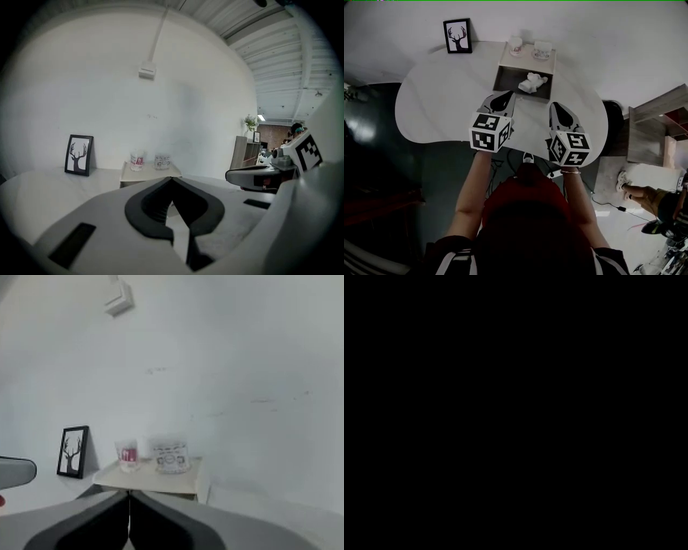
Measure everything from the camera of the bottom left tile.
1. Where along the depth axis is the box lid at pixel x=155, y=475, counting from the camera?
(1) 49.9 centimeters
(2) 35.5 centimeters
2
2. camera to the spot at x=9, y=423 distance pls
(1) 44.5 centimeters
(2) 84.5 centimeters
2
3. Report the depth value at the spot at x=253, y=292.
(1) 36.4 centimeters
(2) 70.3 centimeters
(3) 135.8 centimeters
1
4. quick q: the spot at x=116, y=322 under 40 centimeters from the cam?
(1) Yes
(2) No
2
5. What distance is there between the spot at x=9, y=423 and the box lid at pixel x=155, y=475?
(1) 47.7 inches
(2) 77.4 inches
1
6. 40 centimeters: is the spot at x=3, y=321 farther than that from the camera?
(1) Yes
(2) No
1
